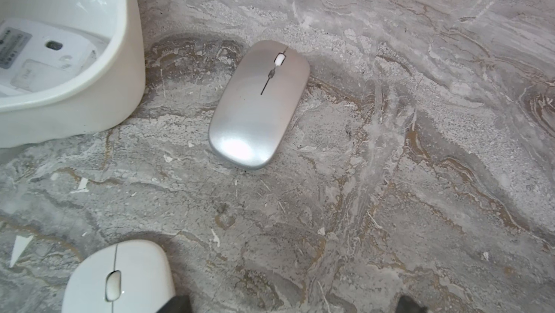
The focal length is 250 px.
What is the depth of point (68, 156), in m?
0.19
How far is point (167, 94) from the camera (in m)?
0.21
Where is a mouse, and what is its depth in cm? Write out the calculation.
Position in the image: (258, 101)
Edges: (231, 161), (286, 45)
Size in the image = sqrt((286 - 231)^2 + (161 - 45)^2) = 128 px
True size ≈ 10.8 cm
Depth = focal length * true size / size in the image = 250 * 10.8 / 128 = 21.1 cm
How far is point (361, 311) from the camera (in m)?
0.19
